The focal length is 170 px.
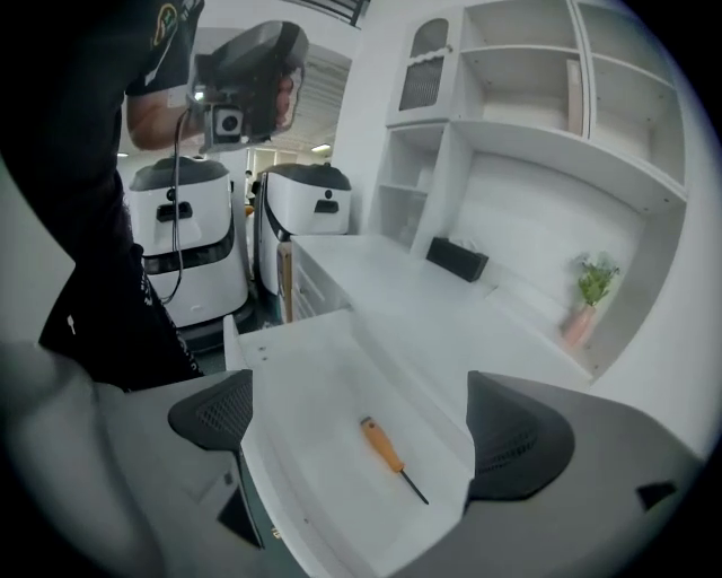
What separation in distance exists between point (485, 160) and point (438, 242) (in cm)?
38.1

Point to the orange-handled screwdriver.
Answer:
[388,448]

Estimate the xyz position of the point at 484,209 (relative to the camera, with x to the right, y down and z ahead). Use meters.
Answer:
(0.468, -0.301, 0.520)

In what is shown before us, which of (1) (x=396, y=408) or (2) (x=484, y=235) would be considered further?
(2) (x=484, y=235)

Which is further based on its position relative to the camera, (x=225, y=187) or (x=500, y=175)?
(x=225, y=187)

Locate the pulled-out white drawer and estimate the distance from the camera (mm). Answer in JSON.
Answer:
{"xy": [311, 412], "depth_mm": 235}

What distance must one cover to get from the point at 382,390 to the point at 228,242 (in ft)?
3.02

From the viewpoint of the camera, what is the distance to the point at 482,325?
31.8 centimetres

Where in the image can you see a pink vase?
(578, 327)

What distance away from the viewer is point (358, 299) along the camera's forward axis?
337 mm

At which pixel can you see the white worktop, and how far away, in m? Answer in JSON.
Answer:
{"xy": [451, 312], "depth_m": 0.348}

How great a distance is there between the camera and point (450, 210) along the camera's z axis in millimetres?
580

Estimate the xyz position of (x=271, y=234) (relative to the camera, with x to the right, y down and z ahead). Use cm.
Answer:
(-50.5, -31.8, 88.8)

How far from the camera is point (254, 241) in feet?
3.64

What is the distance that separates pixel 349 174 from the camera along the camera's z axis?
3.701 feet

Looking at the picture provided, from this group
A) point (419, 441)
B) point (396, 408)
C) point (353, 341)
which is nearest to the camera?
point (419, 441)

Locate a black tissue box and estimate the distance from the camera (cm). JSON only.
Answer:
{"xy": [458, 261], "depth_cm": 53.7}

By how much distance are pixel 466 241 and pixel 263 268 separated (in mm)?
1136

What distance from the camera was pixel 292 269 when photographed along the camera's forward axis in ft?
2.15

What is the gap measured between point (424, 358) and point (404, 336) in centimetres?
4.8

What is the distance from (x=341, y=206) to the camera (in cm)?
95.4

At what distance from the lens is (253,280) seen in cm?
134.7
